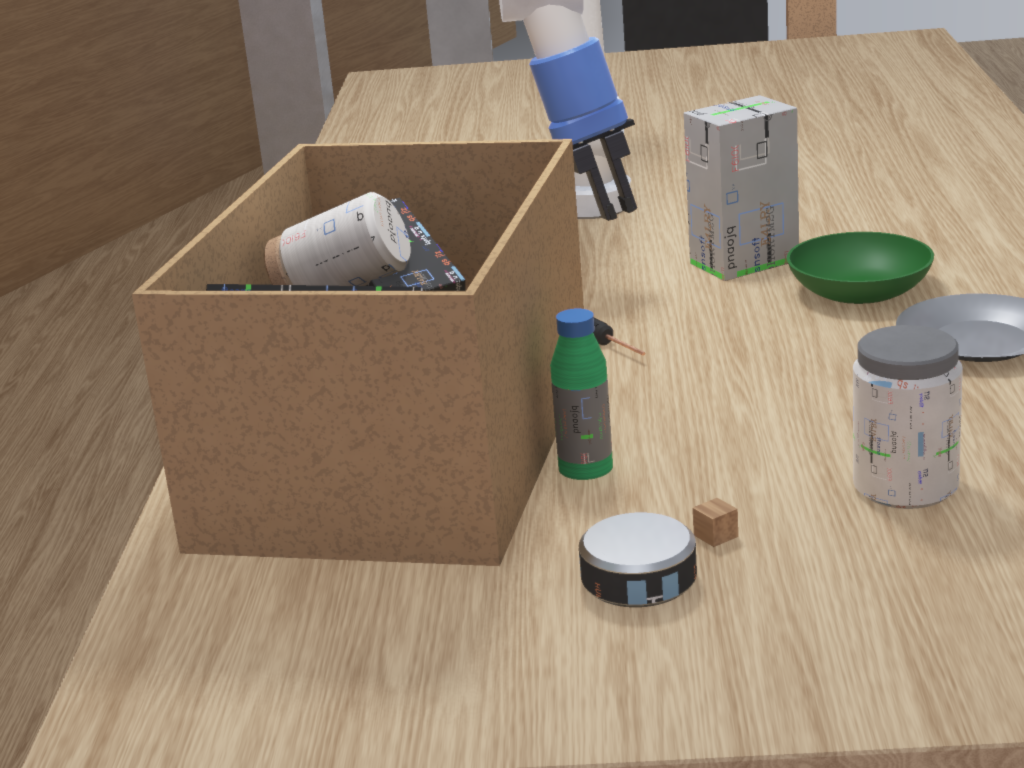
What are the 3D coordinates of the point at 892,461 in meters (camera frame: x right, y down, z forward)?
(0.289, 0.059, 1.301)

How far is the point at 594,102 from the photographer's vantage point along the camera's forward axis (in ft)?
5.458

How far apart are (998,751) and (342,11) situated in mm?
4844

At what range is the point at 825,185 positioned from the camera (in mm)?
2054

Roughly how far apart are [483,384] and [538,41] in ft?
1.783

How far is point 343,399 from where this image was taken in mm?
1260

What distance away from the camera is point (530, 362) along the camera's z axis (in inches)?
54.51

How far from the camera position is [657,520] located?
1264 mm

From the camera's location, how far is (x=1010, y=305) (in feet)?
5.362

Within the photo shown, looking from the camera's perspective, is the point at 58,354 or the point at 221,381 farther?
the point at 58,354

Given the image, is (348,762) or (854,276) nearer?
(348,762)

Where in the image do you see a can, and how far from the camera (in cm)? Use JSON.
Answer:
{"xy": [638, 559], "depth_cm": 121.4}

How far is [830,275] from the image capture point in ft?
5.791

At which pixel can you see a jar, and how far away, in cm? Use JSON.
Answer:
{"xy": [341, 246], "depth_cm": 141.9}

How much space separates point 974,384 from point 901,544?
0.295m

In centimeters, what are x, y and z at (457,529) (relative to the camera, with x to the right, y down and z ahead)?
(-4.1, 10.9, 128.6)

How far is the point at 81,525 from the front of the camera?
3208 mm

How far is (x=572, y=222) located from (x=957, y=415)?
0.412 m

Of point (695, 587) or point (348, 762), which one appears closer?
point (348, 762)
